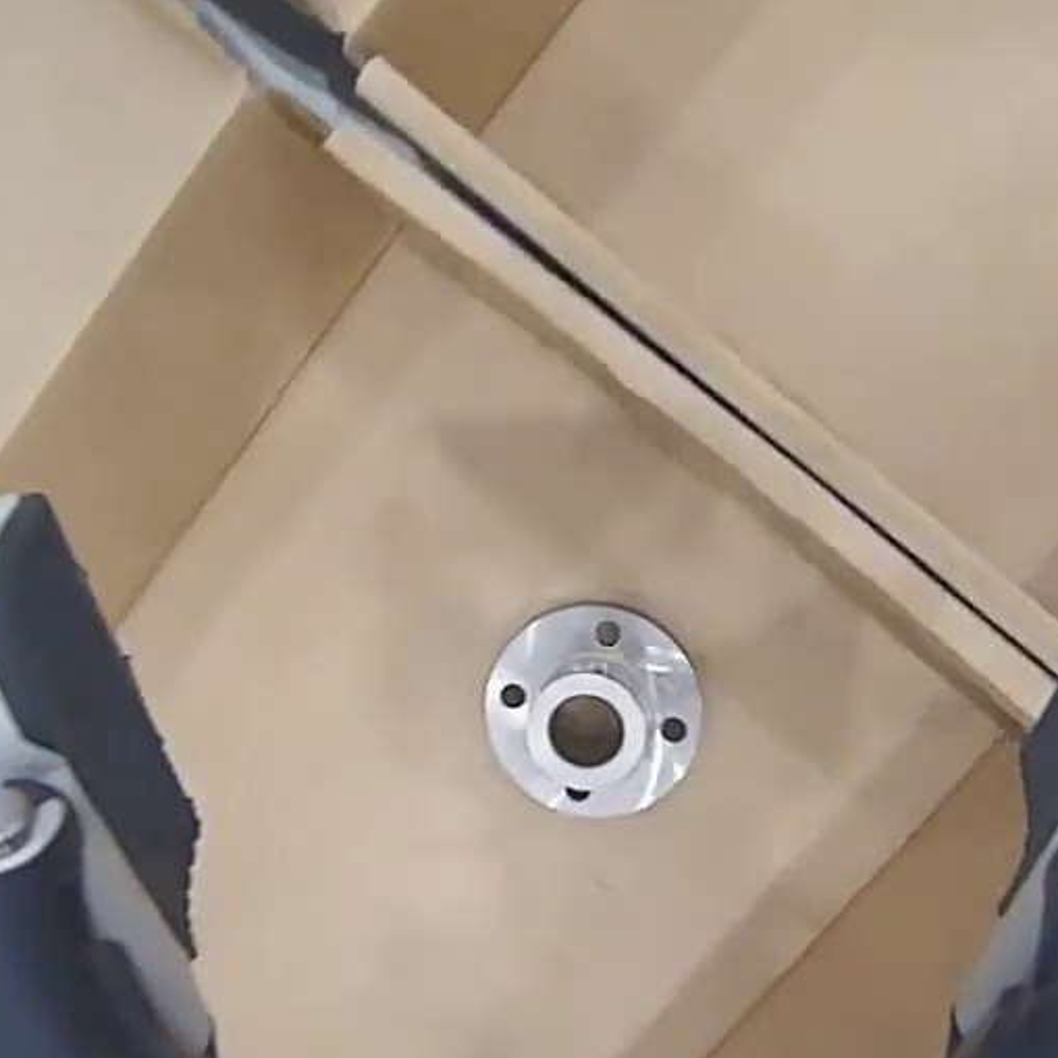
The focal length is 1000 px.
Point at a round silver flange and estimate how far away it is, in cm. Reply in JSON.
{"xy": [593, 693], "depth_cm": 25.1}
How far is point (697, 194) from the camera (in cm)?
24.5
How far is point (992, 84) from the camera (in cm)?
23.4
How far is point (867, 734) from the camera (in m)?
0.253
